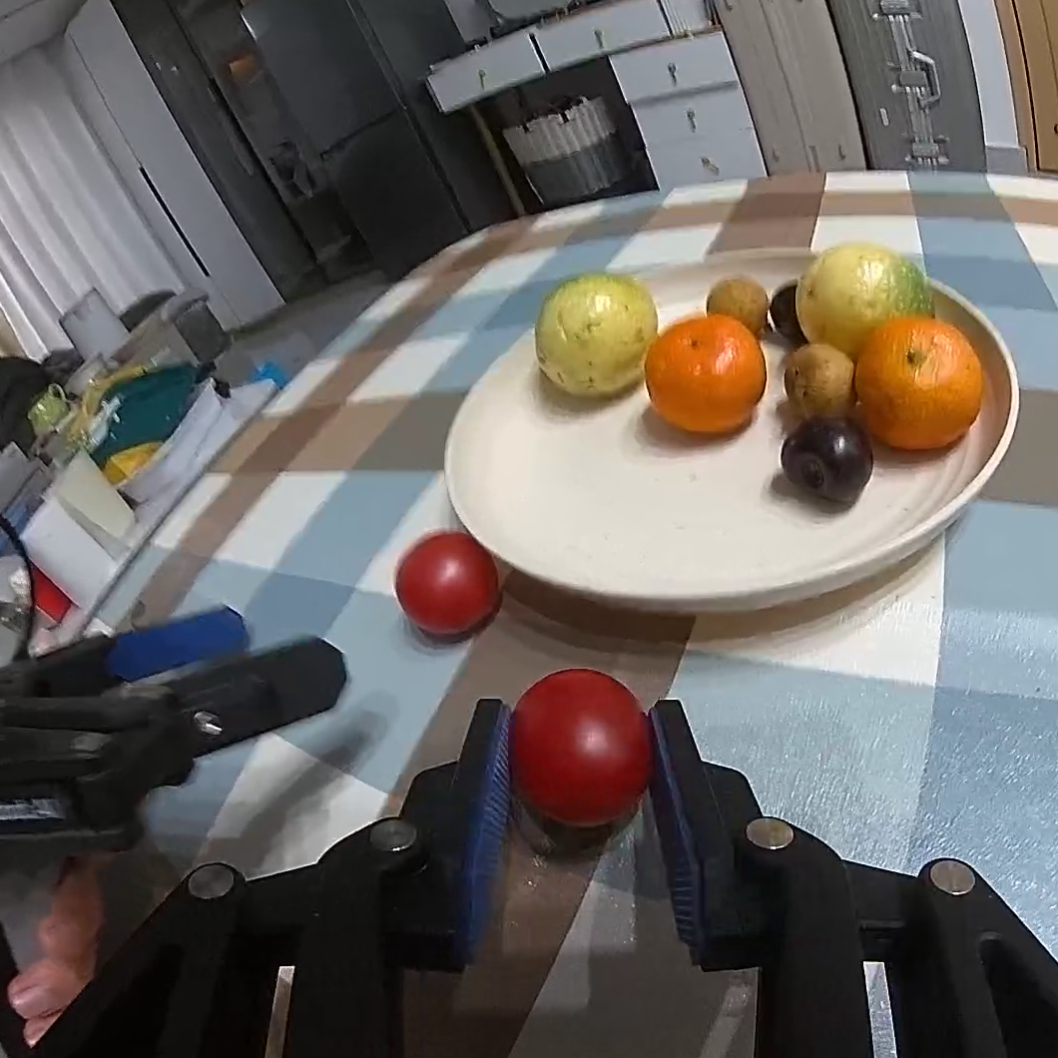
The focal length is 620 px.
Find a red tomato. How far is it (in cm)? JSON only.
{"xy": [581, 746], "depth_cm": 11.0}
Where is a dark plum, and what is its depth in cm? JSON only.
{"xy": [825, 461], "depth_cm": 15.7}
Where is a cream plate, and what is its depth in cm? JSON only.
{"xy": [609, 519], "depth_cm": 19.9}
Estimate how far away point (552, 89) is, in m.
1.718
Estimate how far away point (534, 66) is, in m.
1.359
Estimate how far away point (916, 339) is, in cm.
15.0
